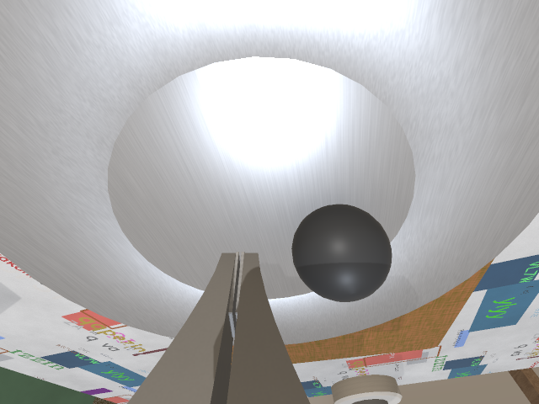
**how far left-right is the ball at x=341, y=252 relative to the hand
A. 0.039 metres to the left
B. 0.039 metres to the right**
B.

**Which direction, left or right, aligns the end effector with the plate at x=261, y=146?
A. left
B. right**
B.

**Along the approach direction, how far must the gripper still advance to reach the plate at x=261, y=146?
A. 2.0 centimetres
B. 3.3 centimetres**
A.

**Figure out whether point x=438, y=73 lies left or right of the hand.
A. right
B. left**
A.

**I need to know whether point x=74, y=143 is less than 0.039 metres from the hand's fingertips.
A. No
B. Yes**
A.

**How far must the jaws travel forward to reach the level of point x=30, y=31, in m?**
0.010 metres

